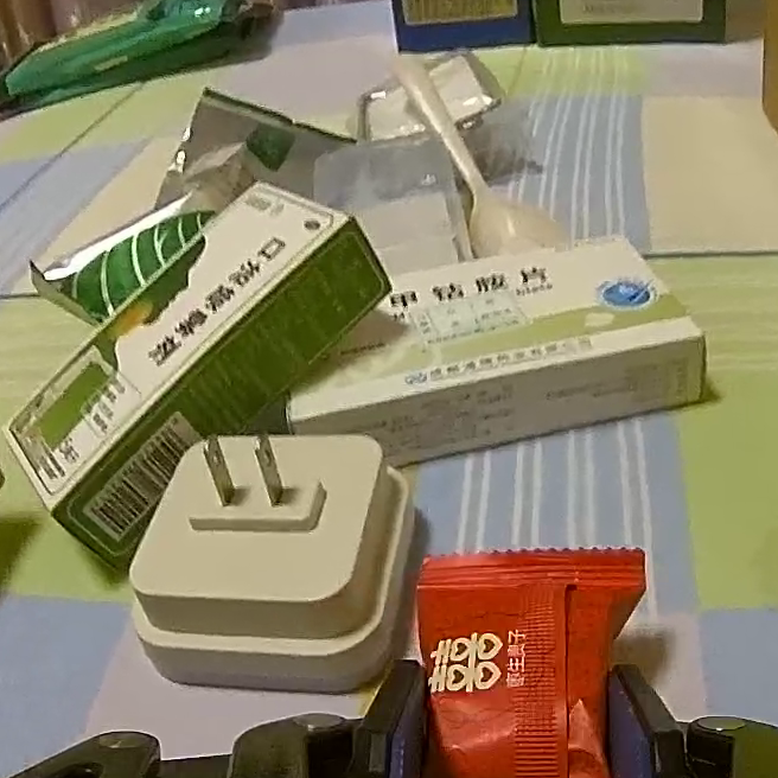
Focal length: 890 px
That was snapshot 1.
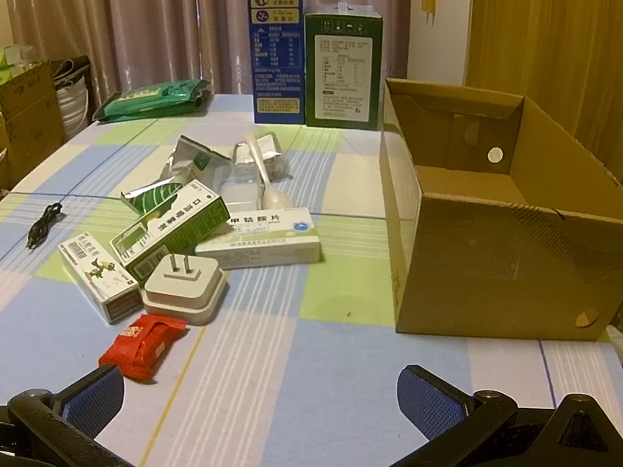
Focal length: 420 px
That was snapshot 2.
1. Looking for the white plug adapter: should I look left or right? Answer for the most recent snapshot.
left
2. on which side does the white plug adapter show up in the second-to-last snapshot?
left
